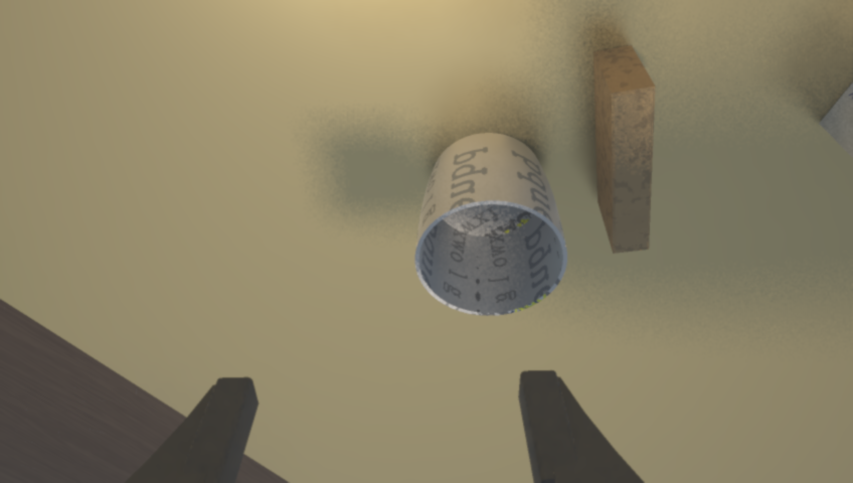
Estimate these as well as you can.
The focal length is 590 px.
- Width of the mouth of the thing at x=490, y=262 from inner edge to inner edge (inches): 1.9
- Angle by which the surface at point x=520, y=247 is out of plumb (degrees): 5
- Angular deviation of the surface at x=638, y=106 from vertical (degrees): 90
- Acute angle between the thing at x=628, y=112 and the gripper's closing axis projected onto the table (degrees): 80
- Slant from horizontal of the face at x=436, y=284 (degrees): 90
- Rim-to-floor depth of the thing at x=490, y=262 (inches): 1.7
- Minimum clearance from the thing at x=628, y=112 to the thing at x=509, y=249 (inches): 0.7
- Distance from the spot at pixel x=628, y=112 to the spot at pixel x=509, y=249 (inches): 3.1
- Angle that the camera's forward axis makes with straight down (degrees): 39
